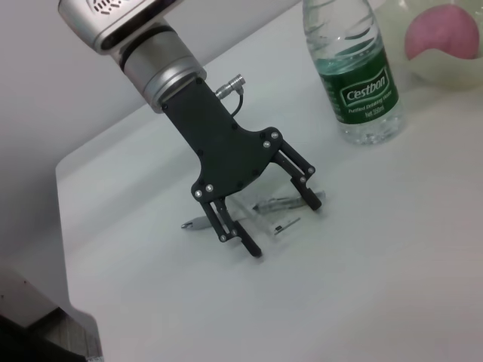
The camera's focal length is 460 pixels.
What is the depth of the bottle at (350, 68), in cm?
37.5
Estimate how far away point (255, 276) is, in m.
0.372
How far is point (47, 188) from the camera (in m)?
0.808
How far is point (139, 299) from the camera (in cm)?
41.7
